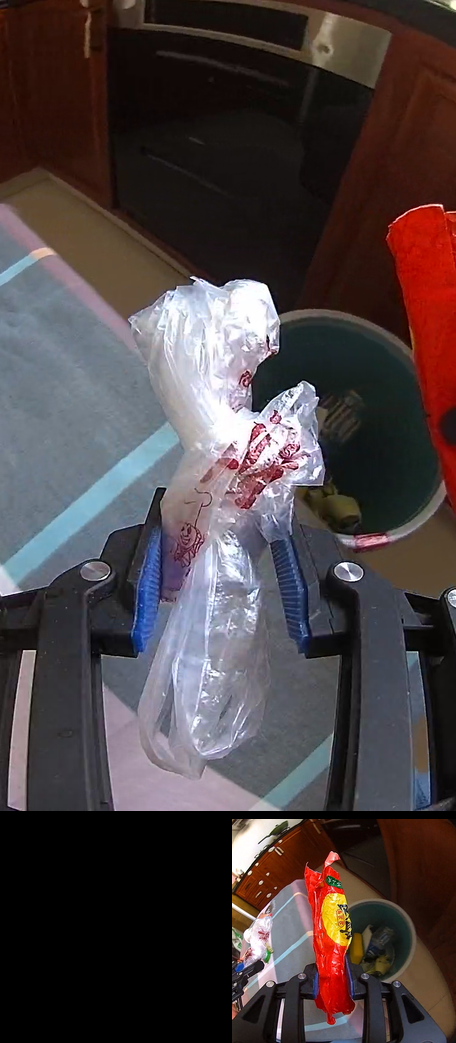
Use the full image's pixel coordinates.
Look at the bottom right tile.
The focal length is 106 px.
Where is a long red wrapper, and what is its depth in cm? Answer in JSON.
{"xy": [331, 929], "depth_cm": 9.6}
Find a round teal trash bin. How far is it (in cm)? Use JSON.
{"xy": [403, 922], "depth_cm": 23.0}
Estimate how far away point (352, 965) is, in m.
0.093
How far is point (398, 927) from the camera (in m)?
0.266
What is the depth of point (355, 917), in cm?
33.2
